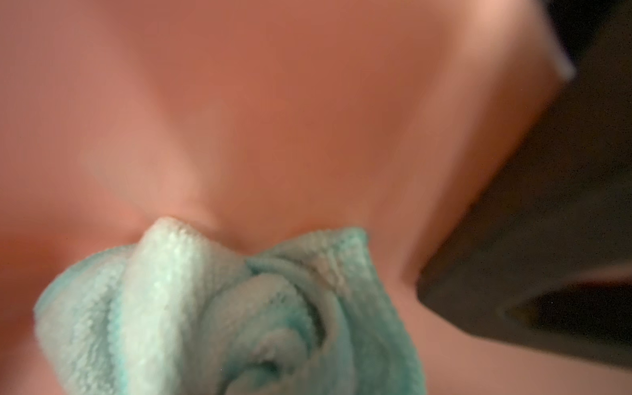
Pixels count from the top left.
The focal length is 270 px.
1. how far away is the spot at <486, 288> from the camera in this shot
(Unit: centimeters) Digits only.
6.6
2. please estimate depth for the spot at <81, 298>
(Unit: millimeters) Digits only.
70
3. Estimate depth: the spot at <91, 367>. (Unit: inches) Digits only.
2.7
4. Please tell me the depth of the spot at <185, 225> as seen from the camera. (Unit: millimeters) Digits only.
77
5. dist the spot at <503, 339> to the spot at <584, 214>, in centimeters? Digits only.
4.2
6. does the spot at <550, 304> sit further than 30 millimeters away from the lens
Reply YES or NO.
YES
